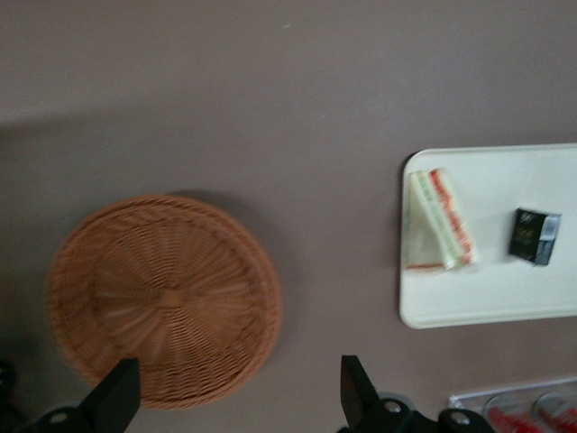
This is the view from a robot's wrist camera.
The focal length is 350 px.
In this photo, does the spot at pixel (x=454, y=369) lie less than 300 mm from the point the shot was taken from? True or false?
False
What's the camera depth reading for the spot at pixel (x=532, y=305)? (in millimetres)
538 mm
What is the depth value of the spot at pixel (x=260, y=53)? (in millimetres)
447 mm
Depth of the spot at pixel (x=527, y=387) minus depth of the spot at pixel (x=542, y=76)? (in millimetres)
83 mm
Report the depth value at the spot at pixel (x=179, y=245). (in millimetres)
469 mm
what depth is the spot at pixel (x=46, y=393) at
(in millimetres)
502 mm
Tell me how far it is between the spot at pixel (x=527, y=387) and the spot at pixel (x=532, y=305). (in millimetres)
141 mm
